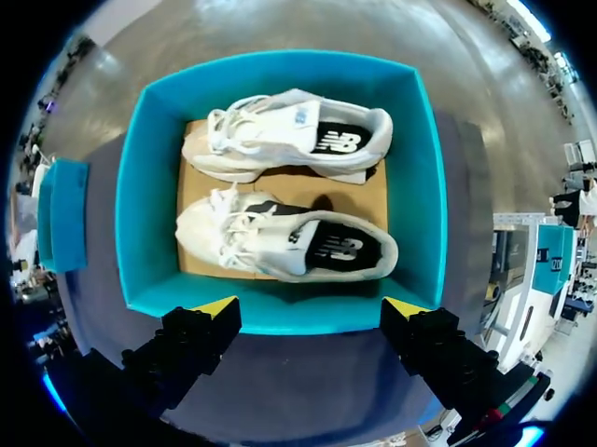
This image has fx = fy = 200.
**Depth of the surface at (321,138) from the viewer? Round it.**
25 centimetres

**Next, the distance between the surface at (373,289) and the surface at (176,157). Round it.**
37 centimetres

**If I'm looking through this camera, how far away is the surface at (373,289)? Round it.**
25 centimetres

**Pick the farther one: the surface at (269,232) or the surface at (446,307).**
the surface at (446,307)

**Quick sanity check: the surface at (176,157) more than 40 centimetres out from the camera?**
no

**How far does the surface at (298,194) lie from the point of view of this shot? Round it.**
29 centimetres

